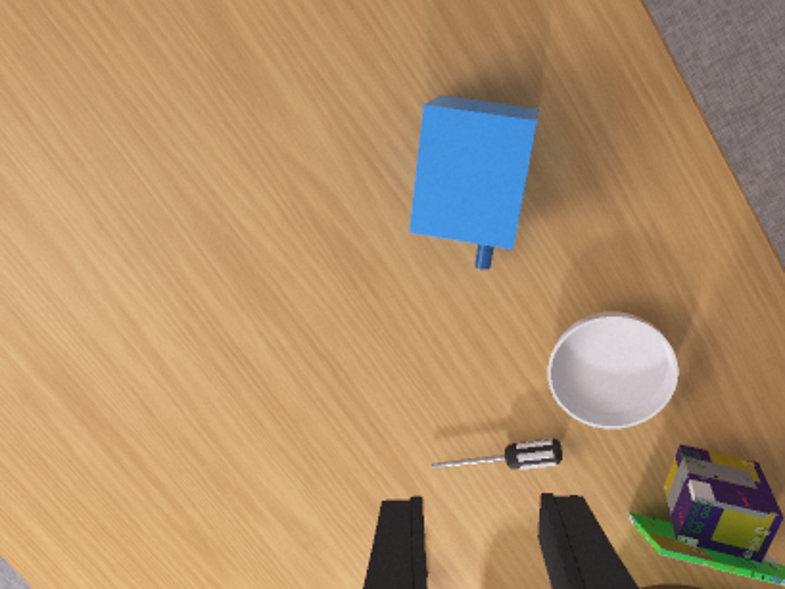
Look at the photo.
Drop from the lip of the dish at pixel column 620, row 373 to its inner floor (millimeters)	15
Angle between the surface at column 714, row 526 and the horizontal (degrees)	0
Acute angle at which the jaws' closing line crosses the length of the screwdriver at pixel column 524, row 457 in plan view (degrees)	14
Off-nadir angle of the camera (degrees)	24
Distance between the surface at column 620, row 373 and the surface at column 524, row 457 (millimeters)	93
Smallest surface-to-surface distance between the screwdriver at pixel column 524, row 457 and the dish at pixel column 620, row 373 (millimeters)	29
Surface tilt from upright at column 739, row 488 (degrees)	0
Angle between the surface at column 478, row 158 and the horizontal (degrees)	0
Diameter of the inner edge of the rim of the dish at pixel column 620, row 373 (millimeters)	81
